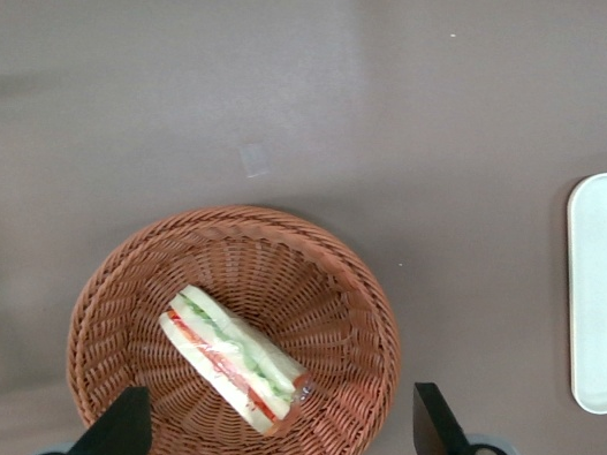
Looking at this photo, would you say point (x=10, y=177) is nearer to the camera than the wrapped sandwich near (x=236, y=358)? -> no
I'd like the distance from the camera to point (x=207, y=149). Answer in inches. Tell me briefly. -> The distance from the camera to point (x=207, y=149) is 16.6 inches.
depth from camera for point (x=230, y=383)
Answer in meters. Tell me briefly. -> In this image, the depth of point (x=230, y=383) is roughly 0.356 meters.
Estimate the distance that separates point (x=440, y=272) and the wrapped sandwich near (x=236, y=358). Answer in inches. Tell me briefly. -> Taking depth into account, point (x=440, y=272) and the wrapped sandwich near (x=236, y=358) are 8.8 inches apart.
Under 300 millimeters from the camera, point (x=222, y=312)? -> no
